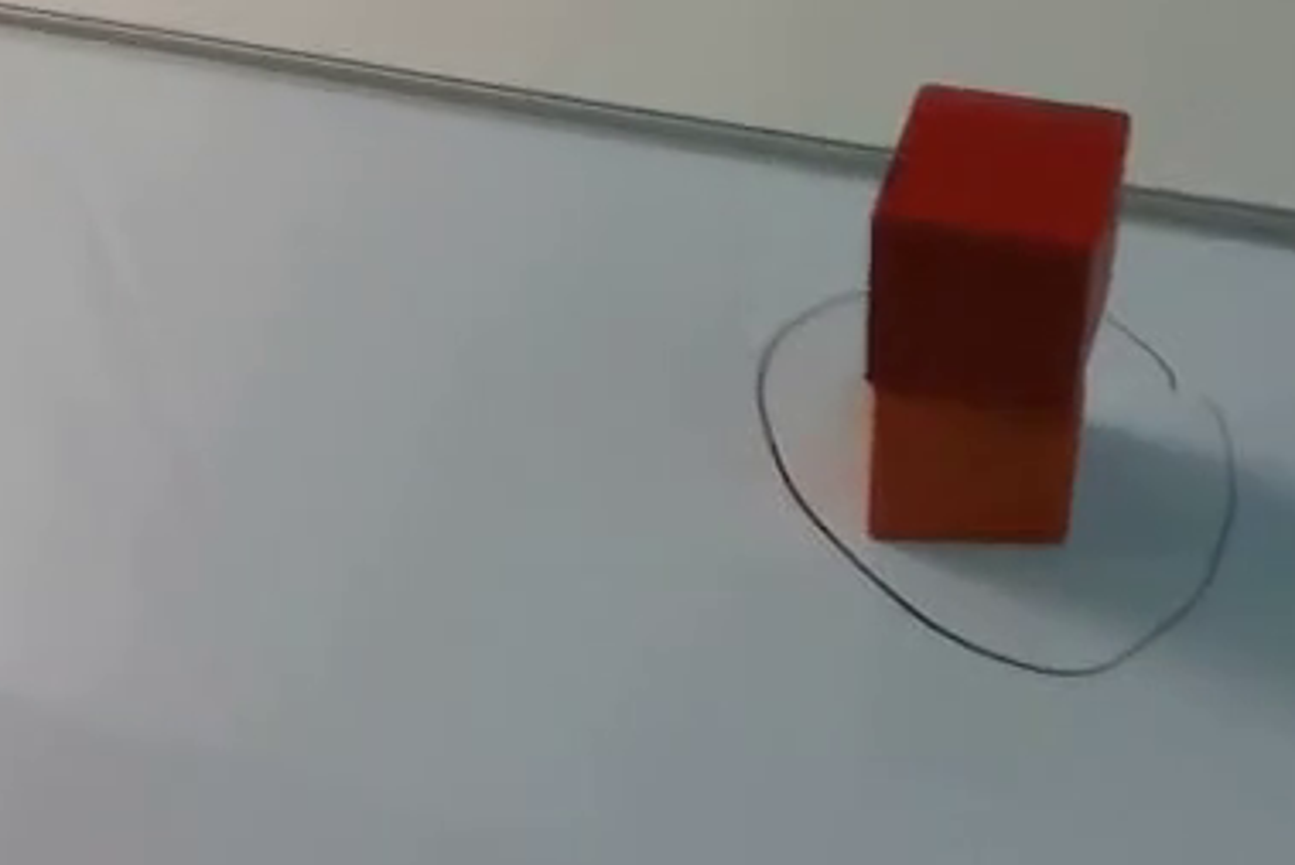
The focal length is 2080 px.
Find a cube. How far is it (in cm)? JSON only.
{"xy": [992, 230], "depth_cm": 43.6}
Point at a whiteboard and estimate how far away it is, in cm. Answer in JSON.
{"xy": [295, 654], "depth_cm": 49.6}
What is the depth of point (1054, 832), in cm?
45.5
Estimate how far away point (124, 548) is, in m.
0.52
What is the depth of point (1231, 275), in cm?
58.1
